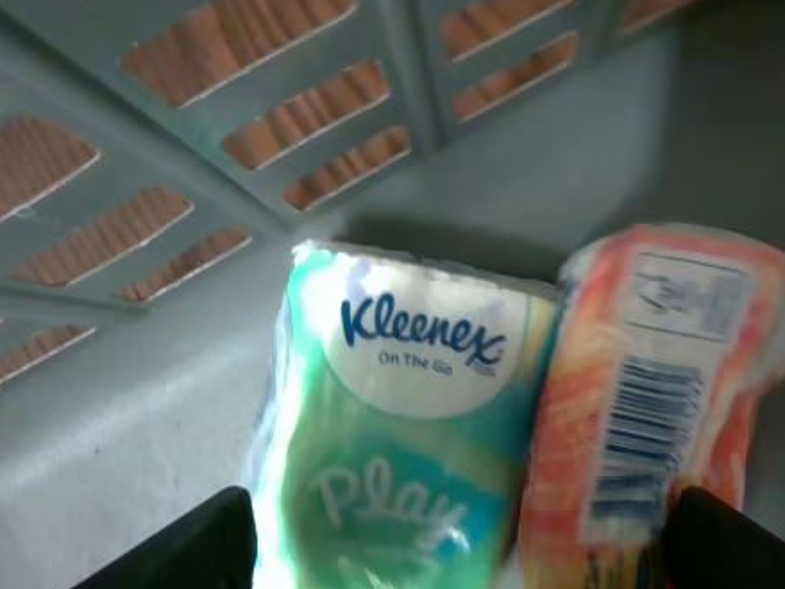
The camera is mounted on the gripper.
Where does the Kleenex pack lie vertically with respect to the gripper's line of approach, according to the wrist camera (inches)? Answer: 0.9 inches up
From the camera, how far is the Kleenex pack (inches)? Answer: roughly 4.0 inches
